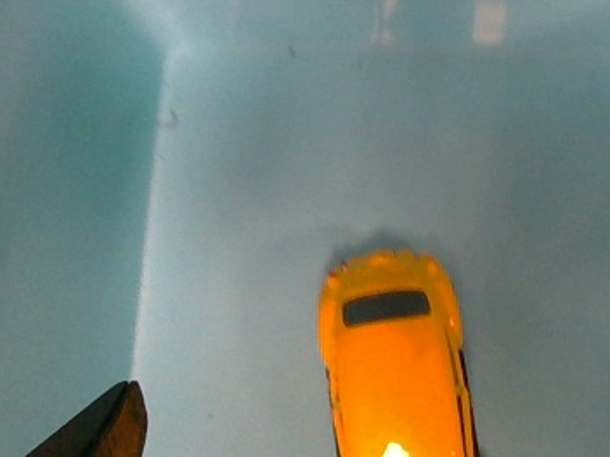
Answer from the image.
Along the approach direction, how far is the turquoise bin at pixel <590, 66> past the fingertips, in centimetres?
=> 16.5 cm.
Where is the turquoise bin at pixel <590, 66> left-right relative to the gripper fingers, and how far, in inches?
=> Right 3.0 in.
